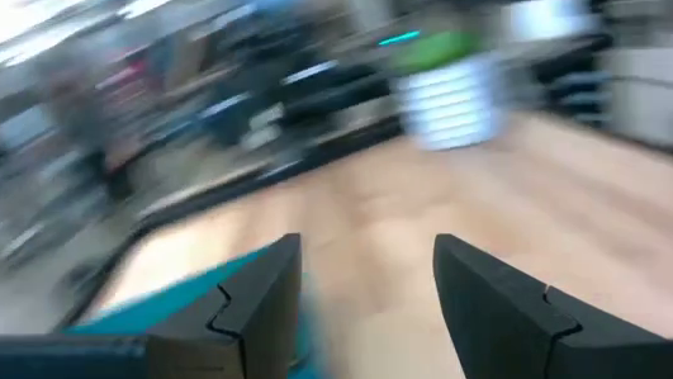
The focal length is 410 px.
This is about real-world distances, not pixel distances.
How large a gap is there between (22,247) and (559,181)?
11.384 feet

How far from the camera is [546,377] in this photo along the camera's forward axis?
0.201ft

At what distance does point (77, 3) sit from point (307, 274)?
8.706ft

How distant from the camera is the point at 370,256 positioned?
0.389 metres

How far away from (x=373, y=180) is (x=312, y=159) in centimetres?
15.1

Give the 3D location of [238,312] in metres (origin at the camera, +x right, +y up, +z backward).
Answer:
(-0.015, -0.019, -0.064)

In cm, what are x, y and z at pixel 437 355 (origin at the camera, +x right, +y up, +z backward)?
(6.7, -11.0, -27.5)

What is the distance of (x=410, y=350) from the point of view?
0.286 m

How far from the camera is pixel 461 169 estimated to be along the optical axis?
0.462m

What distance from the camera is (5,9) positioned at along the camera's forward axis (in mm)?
2307

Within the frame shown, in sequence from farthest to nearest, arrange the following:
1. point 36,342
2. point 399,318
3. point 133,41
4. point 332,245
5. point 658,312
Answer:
point 133,41 > point 332,245 > point 399,318 > point 658,312 > point 36,342

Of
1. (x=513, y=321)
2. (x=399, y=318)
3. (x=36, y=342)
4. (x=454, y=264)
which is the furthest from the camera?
(x=399, y=318)

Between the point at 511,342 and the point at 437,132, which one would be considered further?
the point at 437,132

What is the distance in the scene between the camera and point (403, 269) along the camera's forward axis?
35.8 cm

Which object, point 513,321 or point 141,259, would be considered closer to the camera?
point 513,321

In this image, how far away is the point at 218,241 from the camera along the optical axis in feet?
1.706

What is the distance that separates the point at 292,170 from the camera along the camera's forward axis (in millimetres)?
628

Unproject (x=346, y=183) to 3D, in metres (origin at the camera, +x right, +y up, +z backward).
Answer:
(0.013, 0.008, -0.531)

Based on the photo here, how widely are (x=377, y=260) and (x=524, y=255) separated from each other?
0.408 feet

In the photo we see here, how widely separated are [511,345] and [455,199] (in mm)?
359

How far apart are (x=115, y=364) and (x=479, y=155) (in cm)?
47.8

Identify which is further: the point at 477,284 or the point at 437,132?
the point at 437,132

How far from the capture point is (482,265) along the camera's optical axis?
85mm
